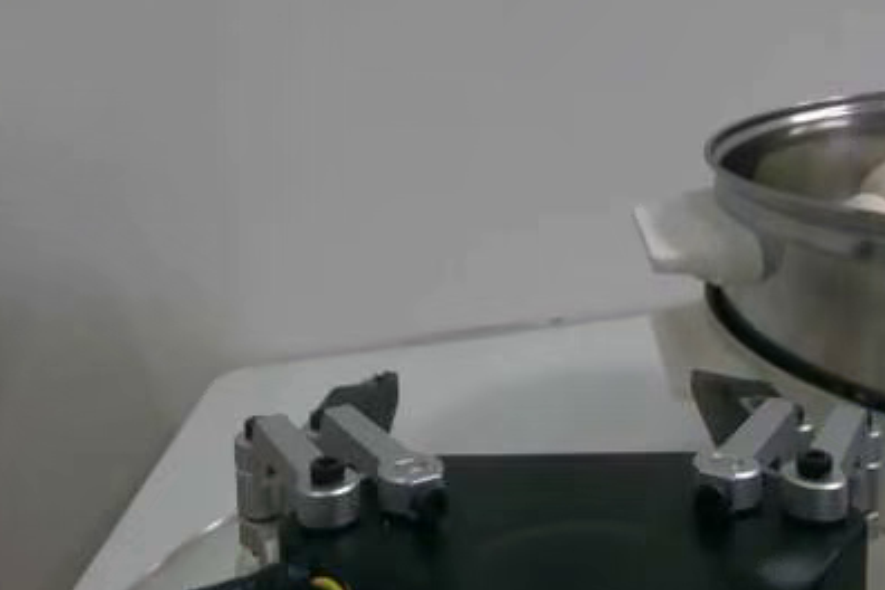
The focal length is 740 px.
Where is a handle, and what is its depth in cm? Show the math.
Position in the image: (705, 246)
Endpoints: (650, 257), (747, 229)
Size in pixels = sqrt((747 - 650)**2 + (257 - 229)**2) = 101 px
Actual size ~ 4.1 cm
Depth = focal length * actual size / size in pixels = 740 * 4.1 / 101 = 30.0 cm
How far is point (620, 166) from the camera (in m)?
0.67
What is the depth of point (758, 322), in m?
0.31
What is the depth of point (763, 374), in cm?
30.4
